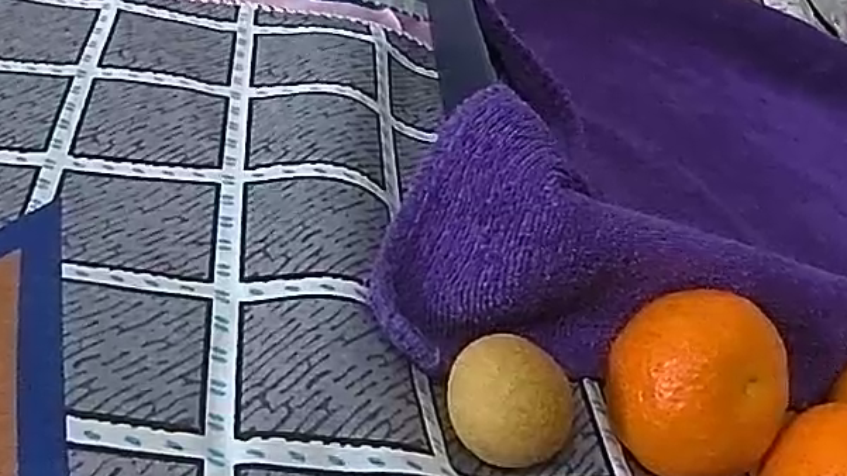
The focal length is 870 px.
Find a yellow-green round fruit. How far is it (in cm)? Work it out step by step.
Location: (505, 389)
Opposite edges: (510, 334), (510, 468)
Size in the image = 468 − 334 = 134 px
Physical size ≈ 2.5 cm
Depth = focal length × physical size ÷ size in the image = 870 × 2.5 ÷ 134 = 16.2 cm
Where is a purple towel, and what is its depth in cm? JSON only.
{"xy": [670, 135], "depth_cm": 28.8}
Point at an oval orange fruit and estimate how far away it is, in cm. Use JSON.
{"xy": [694, 371], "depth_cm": 16.4}
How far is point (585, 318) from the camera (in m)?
0.18
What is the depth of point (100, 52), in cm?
20.5
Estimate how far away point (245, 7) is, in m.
0.25
